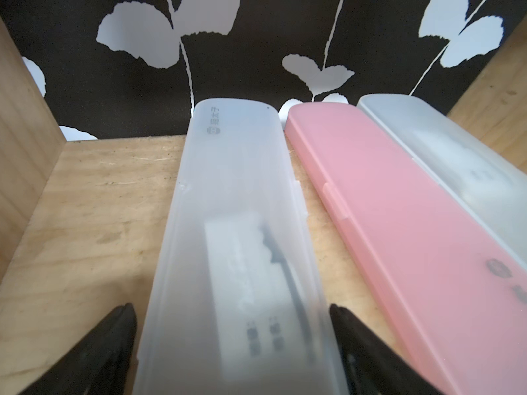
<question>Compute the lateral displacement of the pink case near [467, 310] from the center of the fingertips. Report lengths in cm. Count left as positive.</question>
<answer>-10.0</answer>
